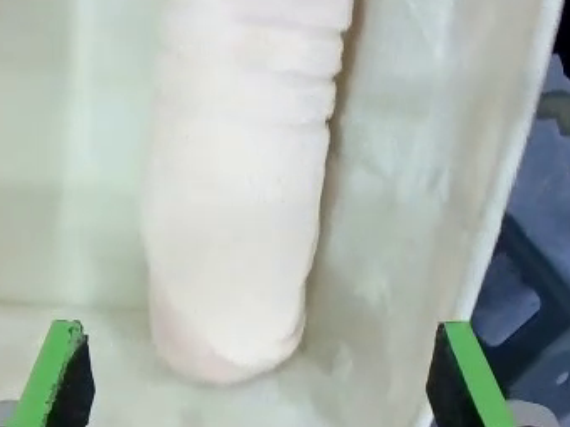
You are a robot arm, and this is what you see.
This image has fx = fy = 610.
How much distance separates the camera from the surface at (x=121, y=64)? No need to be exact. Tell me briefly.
Measured from the camera, the surface at (x=121, y=64) is 0.27 metres away.
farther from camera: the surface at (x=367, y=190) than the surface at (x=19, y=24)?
Yep.
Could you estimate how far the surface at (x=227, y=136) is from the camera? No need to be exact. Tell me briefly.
The camera is separated from the surface at (x=227, y=136) by 0.22 metres.
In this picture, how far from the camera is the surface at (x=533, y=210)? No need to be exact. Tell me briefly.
The surface at (x=533, y=210) appears at a camera distance of 1.39 metres.
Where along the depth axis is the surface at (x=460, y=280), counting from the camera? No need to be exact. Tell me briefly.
The estimated depth of the surface at (x=460, y=280) from the camera is 0.22 metres.
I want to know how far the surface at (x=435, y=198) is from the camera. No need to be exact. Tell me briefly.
Looking through the camera, the surface at (x=435, y=198) is about 0.24 metres away.
